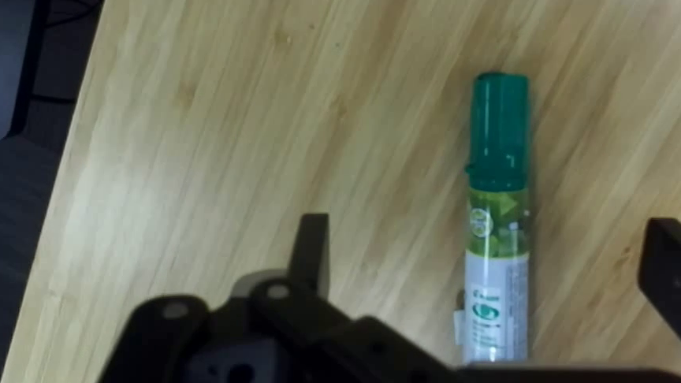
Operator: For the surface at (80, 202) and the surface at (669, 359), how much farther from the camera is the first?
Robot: 0.042 m
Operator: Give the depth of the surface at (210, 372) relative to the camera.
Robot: 0.112 m
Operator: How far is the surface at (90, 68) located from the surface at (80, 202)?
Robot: 0.053 m
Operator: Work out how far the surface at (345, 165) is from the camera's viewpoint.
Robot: 0.202 m
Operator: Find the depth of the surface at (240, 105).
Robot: 0.205 m
